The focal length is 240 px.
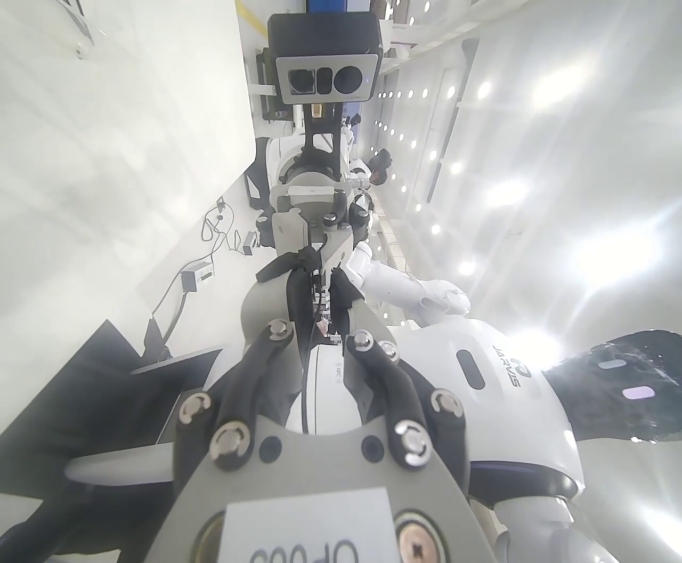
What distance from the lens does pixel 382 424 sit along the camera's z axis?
6.5 cm

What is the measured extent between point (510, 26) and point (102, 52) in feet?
20.08

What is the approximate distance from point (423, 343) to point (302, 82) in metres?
0.45

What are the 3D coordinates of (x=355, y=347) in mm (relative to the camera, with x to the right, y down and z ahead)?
(10, 25, 88)

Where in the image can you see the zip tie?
[305,383]

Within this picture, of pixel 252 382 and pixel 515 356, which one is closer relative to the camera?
pixel 252 382

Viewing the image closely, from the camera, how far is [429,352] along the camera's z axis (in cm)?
44.1

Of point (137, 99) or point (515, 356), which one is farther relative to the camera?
point (515, 356)

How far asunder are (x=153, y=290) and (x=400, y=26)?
22.684 feet

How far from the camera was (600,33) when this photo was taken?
9.387 ft

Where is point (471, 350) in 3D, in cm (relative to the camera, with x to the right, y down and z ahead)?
(25.3, 12.4, 41.8)

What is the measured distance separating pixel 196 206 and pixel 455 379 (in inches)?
20.89

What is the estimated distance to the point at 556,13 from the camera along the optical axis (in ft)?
10.67

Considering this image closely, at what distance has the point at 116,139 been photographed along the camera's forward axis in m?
0.26

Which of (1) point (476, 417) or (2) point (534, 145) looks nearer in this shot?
(1) point (476, 417)

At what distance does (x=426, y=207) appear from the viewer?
5.77 meters

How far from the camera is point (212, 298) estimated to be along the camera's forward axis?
1814mm

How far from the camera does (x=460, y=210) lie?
4893 mm
